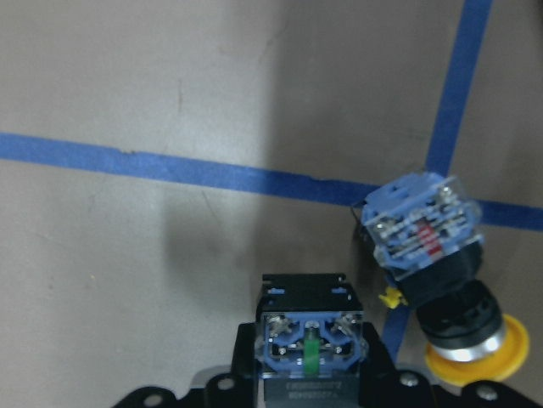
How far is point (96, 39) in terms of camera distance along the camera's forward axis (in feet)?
0.451

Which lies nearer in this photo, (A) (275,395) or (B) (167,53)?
(A) (275,395)

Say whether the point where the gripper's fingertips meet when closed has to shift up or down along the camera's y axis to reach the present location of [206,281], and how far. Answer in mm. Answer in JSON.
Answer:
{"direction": "up", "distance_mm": 25}

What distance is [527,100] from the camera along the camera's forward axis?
0.489 feet

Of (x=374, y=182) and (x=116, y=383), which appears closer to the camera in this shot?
(x=374, y=182)

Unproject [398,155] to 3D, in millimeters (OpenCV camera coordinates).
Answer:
(48, -20, 153)

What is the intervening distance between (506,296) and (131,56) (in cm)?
18.2

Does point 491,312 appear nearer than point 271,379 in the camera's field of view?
No

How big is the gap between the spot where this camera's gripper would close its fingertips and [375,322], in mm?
35

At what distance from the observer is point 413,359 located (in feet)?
0.591

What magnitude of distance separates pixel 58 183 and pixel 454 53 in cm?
15.6

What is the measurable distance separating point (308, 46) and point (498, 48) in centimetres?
7.0

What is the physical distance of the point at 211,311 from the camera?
0.170m

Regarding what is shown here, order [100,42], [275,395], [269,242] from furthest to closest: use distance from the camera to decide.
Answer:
[269,242] → [100,42] → [275,395]

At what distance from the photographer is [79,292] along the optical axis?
6.50 inches

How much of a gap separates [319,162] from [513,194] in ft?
0.265

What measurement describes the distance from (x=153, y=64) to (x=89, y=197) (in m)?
0.057

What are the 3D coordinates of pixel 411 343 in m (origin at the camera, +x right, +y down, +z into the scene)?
(0.062, 0.062, 0.178)

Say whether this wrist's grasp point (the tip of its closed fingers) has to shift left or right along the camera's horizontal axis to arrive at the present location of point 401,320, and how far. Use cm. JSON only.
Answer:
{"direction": "right", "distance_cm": 4.4}

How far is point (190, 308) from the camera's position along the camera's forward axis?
169 mm

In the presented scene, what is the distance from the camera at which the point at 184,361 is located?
6.93 inches

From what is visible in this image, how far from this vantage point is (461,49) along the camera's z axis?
14.3 cm

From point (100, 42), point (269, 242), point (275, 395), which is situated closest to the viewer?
point (275, 395)

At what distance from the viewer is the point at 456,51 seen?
14.3 centimetres

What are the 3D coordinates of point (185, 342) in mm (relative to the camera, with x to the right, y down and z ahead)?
(-39, 60, 173)

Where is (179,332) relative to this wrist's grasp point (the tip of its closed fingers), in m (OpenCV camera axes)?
(-0.054, -0.002, 0.012)

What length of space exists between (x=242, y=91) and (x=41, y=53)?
7.1 centimetres
